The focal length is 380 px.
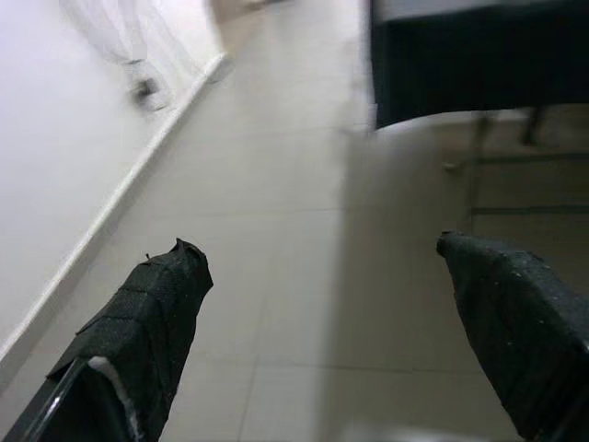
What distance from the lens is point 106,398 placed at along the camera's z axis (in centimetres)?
6.1

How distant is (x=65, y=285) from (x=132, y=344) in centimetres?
130.7

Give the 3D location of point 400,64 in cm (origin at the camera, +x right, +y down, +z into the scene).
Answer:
(10.7, -17.0, 39.9)

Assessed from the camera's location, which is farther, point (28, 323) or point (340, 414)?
point (28, 323)

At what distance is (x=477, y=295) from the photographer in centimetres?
8.5

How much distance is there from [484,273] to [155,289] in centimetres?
7.0

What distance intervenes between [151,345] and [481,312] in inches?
2.72

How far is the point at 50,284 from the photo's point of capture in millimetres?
1123

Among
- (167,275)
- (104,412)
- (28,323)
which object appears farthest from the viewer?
(28,323)

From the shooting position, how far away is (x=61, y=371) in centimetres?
5.9

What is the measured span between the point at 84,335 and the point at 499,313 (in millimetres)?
80

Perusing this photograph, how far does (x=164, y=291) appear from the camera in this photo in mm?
77

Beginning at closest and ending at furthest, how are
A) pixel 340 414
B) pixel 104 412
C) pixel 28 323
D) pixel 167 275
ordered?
pixel 104 412 < pixel 167 275 < pixel 340 414 < pixel 28 323

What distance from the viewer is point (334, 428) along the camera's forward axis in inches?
32.14

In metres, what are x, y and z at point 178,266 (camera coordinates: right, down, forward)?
(-0.028, 0.009, 0.086)

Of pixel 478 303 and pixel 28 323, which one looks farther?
pixel 28 323

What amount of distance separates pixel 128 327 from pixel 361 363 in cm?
89.8

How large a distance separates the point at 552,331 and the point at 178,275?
0.07 metres

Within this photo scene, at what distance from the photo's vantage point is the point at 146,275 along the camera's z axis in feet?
0.27

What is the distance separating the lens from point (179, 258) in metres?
0.09

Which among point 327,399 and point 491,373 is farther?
point 327,399

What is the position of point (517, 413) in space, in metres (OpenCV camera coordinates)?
(0.042, 0.036, 0.073)

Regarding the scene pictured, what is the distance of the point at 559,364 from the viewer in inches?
2.42
